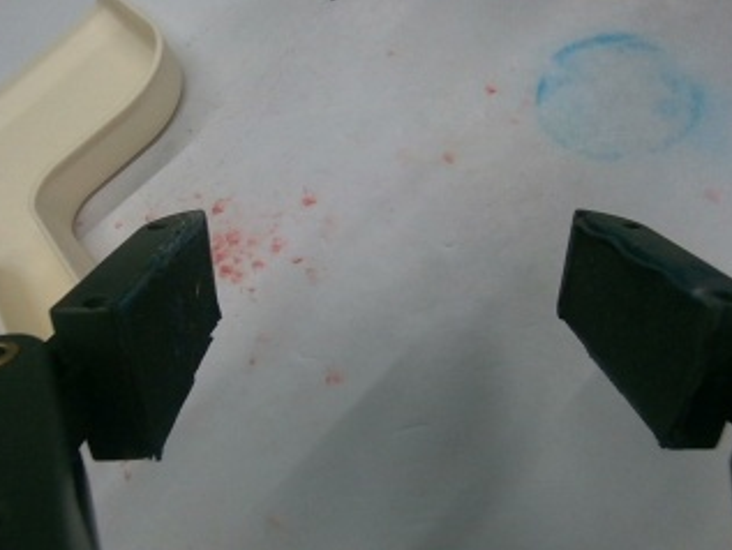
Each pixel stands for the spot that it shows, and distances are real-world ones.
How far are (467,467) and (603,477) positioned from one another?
29mm

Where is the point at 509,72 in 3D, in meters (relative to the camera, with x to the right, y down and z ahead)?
(0.047, -0.066, 0.163)

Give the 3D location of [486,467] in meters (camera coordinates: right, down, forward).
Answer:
(0.028, 0.045, 0.116)

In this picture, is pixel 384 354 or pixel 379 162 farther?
pixel 379 162

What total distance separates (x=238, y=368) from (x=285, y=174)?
66 millimetres

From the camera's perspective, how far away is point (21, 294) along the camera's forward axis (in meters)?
0.154

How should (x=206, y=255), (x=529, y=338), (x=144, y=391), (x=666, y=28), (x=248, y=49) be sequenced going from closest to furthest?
(x=144, y=391) → (x=206, y=255) → (x=529, y=338) → (x=666, y=28) → (x=248, y=49)

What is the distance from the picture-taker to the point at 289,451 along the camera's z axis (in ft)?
0.420

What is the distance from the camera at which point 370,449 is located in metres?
0.124

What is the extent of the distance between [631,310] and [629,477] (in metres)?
0.047

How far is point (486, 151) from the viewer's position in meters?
0.152

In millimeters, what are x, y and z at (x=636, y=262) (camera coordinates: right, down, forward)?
(44, -2, 81)

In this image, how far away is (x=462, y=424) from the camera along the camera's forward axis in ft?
0.398

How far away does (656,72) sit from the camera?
15.0cm

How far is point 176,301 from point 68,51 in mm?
201

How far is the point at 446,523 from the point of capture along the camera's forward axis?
113 millimetres

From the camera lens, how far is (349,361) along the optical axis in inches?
5.30

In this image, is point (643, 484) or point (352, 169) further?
point (352, 169)

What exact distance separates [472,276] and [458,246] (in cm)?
1.0

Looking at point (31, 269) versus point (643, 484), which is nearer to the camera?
point (643, 484)

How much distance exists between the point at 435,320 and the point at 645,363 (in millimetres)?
59

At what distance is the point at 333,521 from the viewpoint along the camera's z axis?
11.9 cm

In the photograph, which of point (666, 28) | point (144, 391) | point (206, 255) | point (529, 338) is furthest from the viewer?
point (666, 28)
